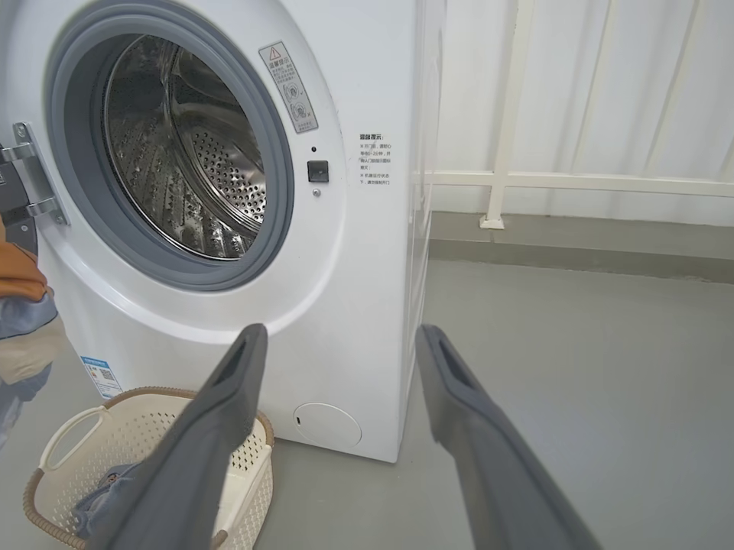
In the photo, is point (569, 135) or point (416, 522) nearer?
point (416, 522)

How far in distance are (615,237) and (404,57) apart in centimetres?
109.1

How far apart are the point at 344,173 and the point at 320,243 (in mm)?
84

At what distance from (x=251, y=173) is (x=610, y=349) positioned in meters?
0.814

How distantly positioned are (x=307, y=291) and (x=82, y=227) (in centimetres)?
32.9

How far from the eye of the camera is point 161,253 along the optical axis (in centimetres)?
50.9

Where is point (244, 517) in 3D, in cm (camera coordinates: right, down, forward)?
(-13.4, 26.7, 40.1)

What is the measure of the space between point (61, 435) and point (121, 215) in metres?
0.302

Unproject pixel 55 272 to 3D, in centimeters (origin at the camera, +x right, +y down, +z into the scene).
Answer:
(-45.8, -0.4, 50.7)

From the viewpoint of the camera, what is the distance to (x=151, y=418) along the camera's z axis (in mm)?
550

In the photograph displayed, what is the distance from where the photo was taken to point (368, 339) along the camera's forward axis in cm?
44.2

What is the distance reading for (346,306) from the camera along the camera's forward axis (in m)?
0.426

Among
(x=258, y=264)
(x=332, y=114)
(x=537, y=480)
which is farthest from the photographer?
(x=258, y=264)

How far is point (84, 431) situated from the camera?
1.576 feet

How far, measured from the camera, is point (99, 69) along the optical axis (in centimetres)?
40.6

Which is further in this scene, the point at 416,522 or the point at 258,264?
the point at 416,522

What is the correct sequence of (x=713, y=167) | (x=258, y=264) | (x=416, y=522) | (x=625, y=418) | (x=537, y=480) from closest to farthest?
1. (x=537, y=480)
2. (x=258, y=264)
3. (x=416, y=522)
4. (x=625, y=418)
5. (x=713, y=167)

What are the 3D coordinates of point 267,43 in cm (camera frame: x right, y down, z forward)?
(-8.7, -20.3, 32.1)

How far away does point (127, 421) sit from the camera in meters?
0.530

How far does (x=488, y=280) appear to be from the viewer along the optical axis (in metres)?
1.074

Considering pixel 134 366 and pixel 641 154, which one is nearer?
pixel 134 366

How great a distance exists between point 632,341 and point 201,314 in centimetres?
86.1

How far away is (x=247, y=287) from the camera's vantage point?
1.538 ft
